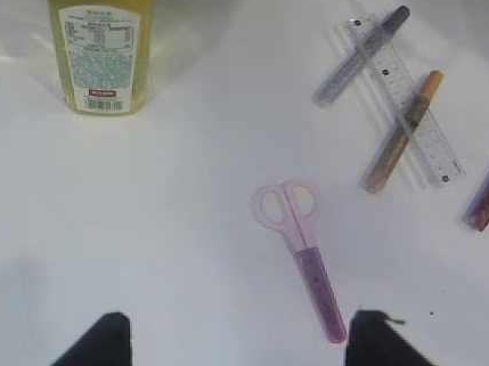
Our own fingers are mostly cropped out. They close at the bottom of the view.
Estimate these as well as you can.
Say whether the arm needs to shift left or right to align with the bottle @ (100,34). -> left
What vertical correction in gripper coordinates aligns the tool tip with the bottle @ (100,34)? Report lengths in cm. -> Shift 4.7 cm up.
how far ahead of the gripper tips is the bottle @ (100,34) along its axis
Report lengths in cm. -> About 23.6 cm, forward only.
